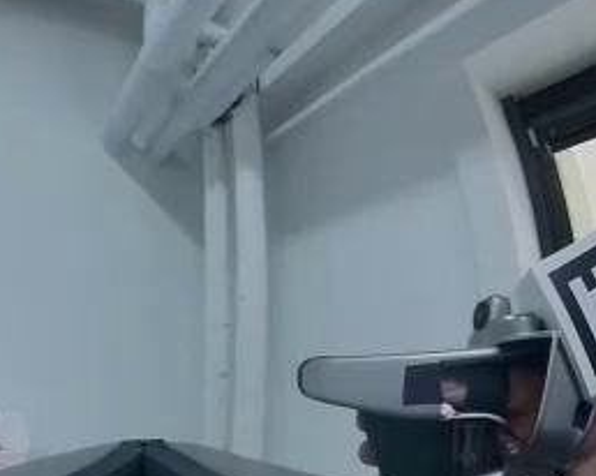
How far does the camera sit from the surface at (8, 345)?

84.2 cm

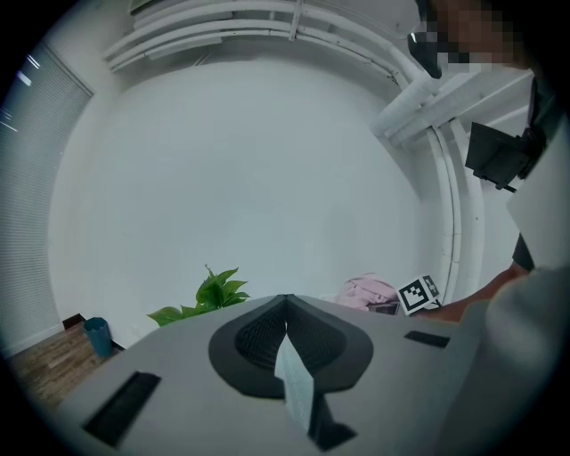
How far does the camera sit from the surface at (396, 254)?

77.1 cm

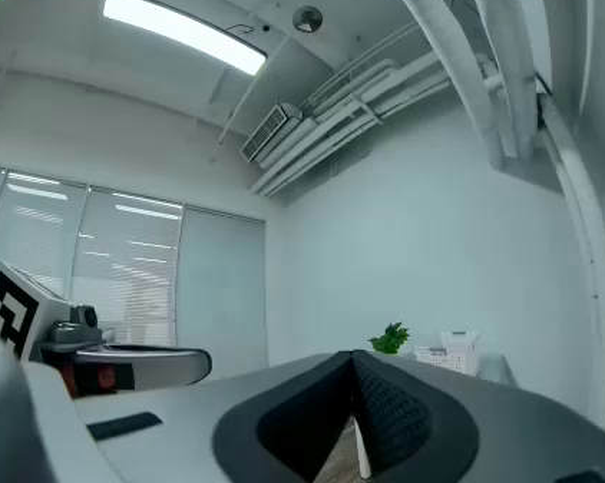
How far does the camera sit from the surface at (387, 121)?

193.3 cm

